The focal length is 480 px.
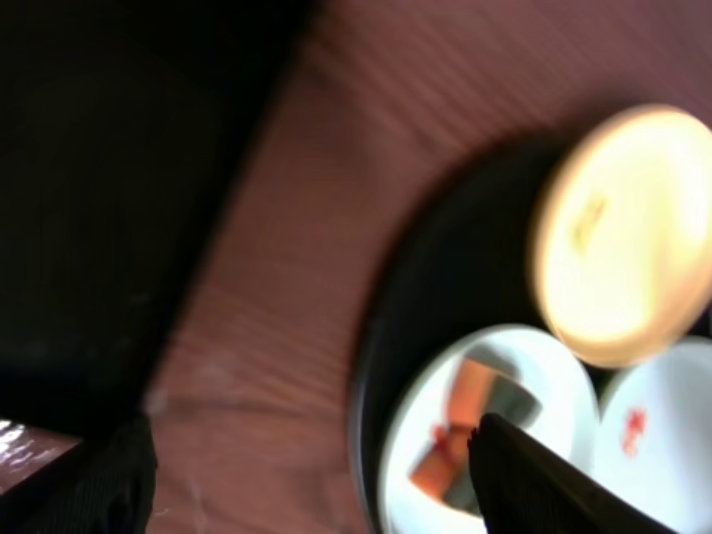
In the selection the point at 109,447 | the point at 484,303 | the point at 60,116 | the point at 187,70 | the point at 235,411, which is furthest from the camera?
the point at 484,303

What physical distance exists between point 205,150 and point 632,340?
0.342 metres

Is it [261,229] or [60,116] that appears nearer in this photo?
[60,116]

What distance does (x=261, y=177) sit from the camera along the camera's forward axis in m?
0.262

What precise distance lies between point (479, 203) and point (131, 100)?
0.713ft

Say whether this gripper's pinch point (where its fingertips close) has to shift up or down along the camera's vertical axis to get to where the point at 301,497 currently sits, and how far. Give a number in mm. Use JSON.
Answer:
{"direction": "down", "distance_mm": 106}

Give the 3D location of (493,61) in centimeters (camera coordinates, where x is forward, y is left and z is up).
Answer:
(33.0, -9.1, 13.8)

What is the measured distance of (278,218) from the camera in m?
0.269

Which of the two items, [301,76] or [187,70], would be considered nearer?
[187,70]

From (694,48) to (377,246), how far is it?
0.342 metres

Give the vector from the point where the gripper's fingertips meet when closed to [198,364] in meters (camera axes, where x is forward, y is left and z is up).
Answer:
(0.159, 0.076, -0.019)

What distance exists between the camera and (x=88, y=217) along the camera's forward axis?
8.74 inches

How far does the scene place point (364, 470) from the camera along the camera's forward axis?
0.971 feet

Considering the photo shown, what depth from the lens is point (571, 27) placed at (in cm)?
36.0

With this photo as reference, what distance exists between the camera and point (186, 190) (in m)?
0.243

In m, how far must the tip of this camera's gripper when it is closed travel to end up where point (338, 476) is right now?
0.228

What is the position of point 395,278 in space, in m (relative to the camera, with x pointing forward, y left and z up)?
(0.299, -0.023, -0.007)

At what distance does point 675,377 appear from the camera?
0.425 meters

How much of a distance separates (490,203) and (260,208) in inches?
6.12

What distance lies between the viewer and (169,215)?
0.787 feet

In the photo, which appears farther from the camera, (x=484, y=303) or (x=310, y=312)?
(x=484, y=303)

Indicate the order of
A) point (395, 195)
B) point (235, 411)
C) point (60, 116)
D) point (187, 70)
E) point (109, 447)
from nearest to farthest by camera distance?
1. point (109, 447)
2. point (60, 116)
3. point (187, 70)
4. point (235, 411)
5. point (395, 195)

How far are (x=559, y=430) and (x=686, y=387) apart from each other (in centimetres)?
14.1

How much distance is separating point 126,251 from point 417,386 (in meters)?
0.189

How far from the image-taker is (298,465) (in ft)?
0.941

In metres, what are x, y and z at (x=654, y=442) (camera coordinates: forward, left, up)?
(0.425, -0.250, -0.148)

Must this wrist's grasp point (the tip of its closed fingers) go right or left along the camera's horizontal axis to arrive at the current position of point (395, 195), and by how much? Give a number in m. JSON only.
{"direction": "right", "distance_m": 0.033}
